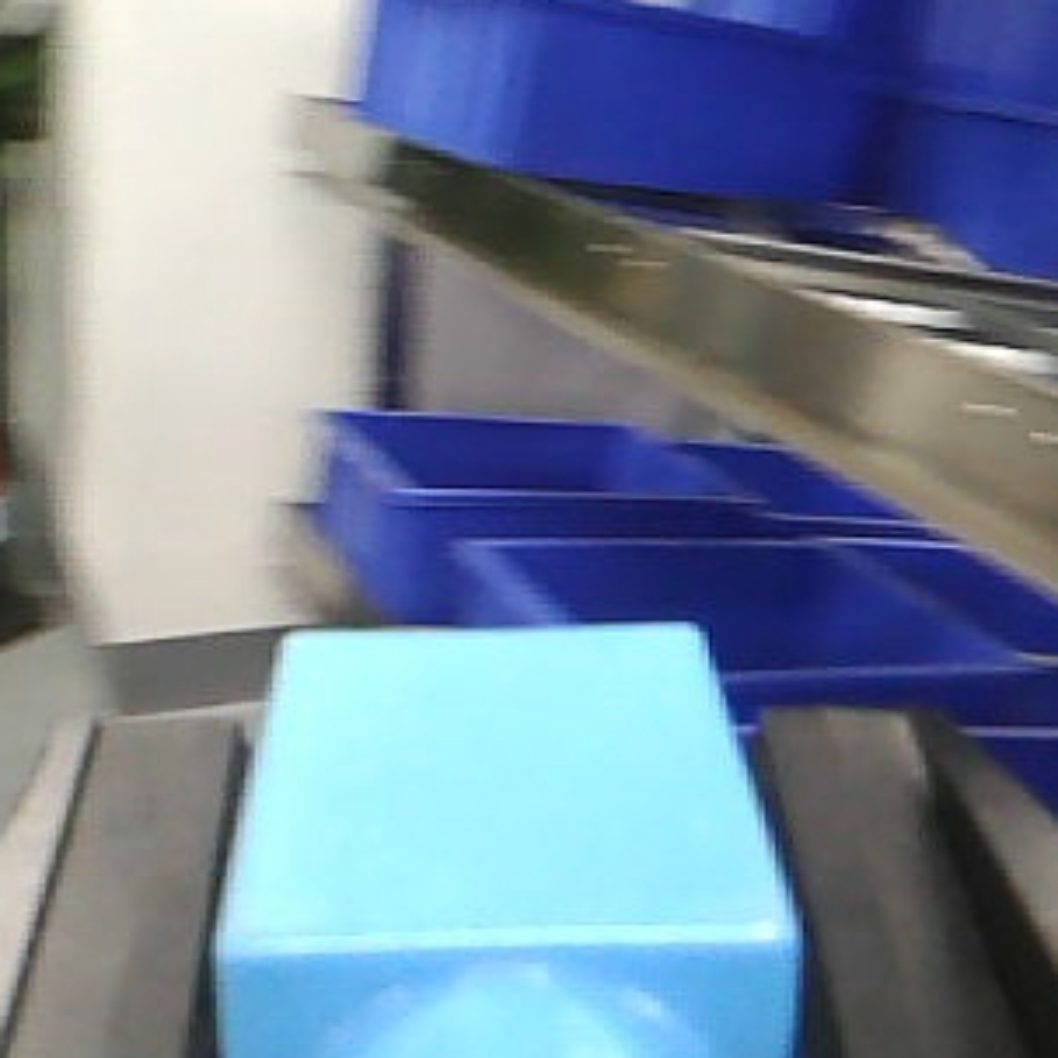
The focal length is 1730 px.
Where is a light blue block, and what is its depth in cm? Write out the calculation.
Location: (511, 954)
Edges: (218, 946), (797, 946)
Apparent size = 797 - 218 = 579 px
Actual size ≈ 3.0 cm
Distance = focal length · actual size / apparent size = 1730 · 3.0 / 579 = 9.0 cm
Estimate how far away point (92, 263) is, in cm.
226.3
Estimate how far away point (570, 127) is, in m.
1.590
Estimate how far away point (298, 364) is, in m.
2.260
